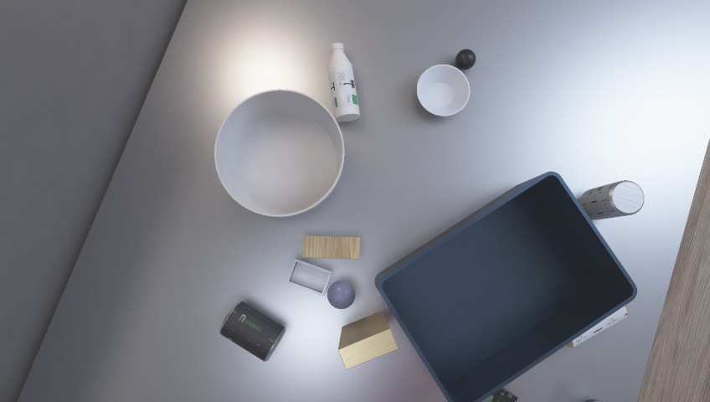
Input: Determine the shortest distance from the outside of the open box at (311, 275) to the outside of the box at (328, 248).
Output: 0.007 metres
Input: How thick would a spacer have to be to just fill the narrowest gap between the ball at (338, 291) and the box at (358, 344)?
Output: 0.034 metres
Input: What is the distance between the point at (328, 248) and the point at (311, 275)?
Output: 0.069 metres
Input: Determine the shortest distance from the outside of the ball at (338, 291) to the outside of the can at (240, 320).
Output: 0.099 metres
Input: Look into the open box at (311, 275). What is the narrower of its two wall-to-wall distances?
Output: 0.042 metres
